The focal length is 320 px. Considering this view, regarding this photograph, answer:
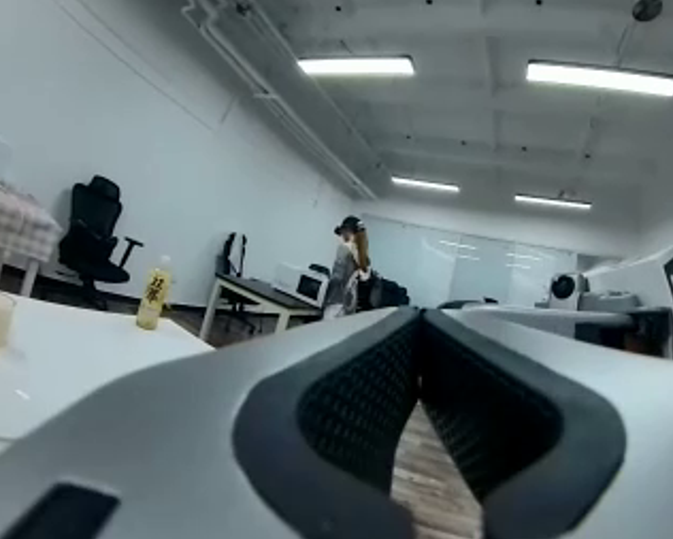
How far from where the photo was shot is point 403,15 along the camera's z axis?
8.122ft

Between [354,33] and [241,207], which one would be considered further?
[241,207]

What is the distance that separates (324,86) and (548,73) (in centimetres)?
358.1

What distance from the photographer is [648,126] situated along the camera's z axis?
2.55 meters

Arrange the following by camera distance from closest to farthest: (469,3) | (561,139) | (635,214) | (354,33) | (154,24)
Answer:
1. (469,3)
2. (154,24)
3. (354,33)
4. (561,139)
5. (635,214)

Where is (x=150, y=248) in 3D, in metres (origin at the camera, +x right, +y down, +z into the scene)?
(-2.021, -0.134, 3.492)

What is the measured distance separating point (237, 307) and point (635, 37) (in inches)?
215.47

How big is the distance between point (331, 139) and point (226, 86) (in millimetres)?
2113

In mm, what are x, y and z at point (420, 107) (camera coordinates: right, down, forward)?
(1186, -2353, 4189)

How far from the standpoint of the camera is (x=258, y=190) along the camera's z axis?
179.80 inches

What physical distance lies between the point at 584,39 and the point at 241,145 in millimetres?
4180

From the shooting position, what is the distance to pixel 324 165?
567.3 centimetres

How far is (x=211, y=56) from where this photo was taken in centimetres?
313.9

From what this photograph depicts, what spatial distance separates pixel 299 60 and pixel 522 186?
4632 millimetres

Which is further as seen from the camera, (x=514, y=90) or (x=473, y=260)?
(x=473, y=260)

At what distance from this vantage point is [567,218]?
4.81 metres

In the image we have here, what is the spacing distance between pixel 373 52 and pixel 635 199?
5.39m

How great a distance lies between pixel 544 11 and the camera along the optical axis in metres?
1.76

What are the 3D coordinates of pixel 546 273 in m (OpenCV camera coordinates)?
(3.570, 0.272, 4.954)

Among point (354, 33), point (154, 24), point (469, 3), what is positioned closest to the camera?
point (469, 3)

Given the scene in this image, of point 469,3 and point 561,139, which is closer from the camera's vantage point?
point 469,3

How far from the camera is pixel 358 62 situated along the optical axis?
7.864 feet

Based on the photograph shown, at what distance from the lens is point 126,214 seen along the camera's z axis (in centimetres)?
312.4
